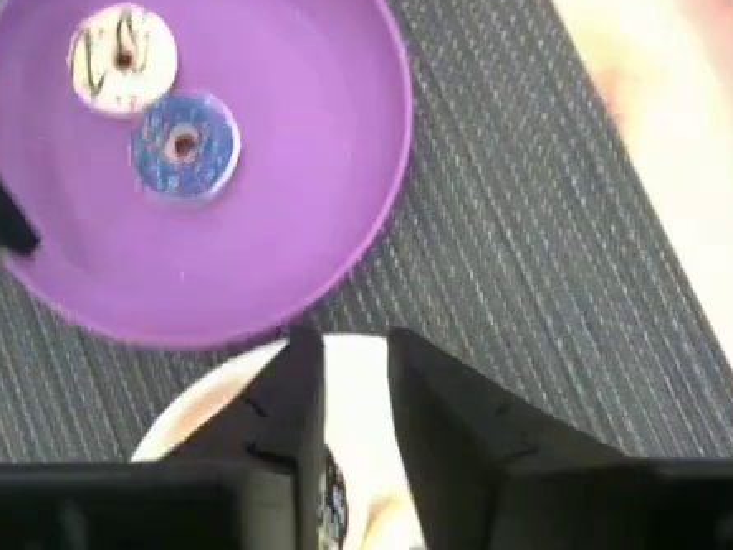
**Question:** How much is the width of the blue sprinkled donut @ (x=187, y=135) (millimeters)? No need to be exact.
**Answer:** about 49 millimeters

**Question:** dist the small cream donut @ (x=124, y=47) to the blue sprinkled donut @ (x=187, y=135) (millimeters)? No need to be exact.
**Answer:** about 49 millimeters

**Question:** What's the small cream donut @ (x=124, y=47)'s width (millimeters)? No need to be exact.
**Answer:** about 49 millimeters

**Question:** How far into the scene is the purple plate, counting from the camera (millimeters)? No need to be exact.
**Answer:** about 237 millimeters

